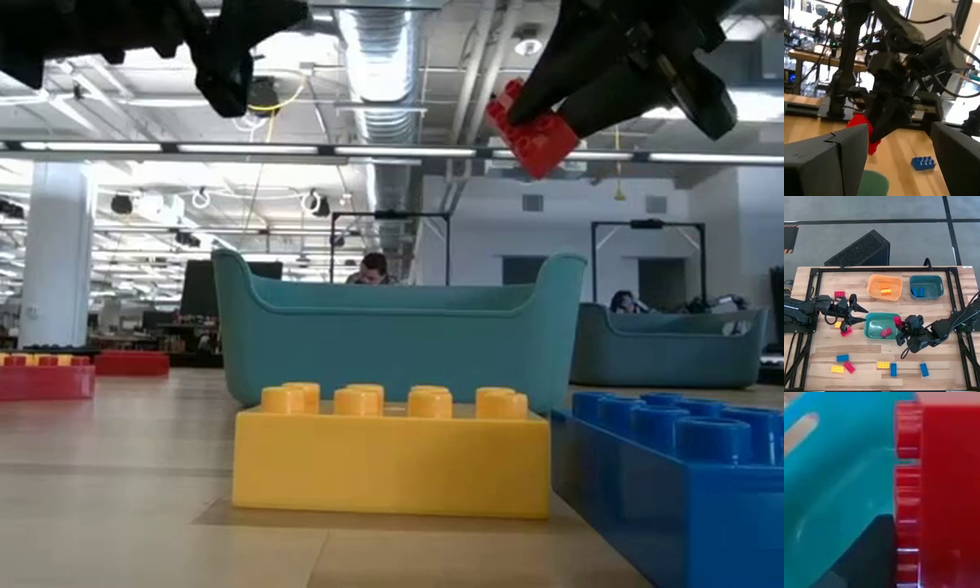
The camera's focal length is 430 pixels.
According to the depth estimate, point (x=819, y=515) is 0.318 m from the camera.
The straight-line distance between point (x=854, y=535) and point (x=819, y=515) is 0.033 m.
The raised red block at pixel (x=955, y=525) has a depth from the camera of 0.088 m.
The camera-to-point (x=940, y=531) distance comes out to 0.089 m.
